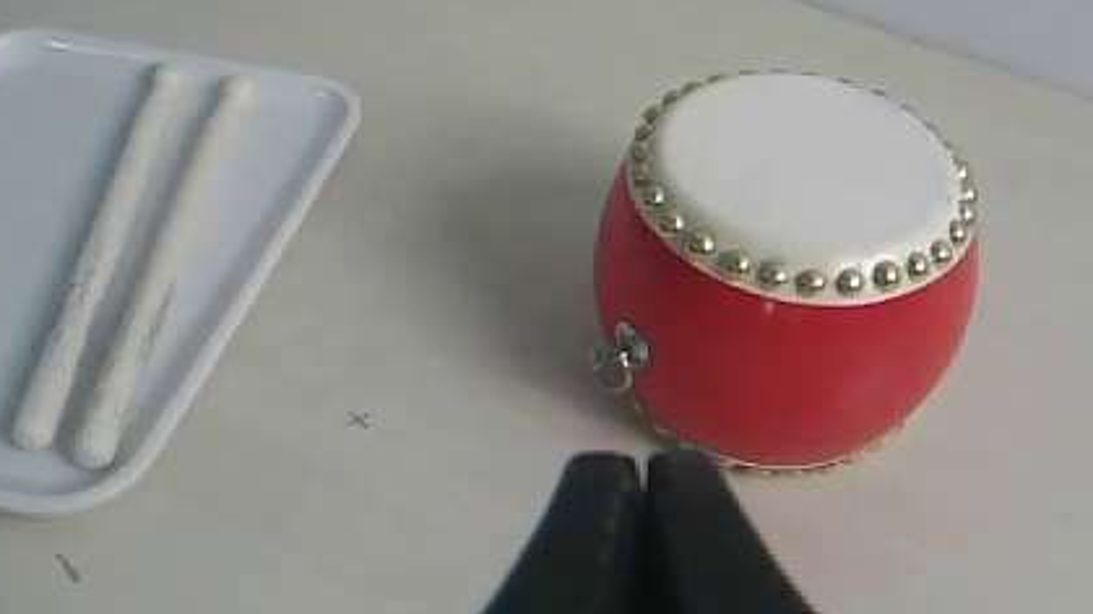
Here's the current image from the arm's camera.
The drumsticks at (x=157, y=269) and the drum at (x=784, y=318) are 10.2in apart.
In reality, the drum at (x=784, y=318) is 5.1in wide.
Between the drumsticks at (x=157, y=269) and the drum at (x=784, y=318), the object deeper in the scene is the drumsticks.
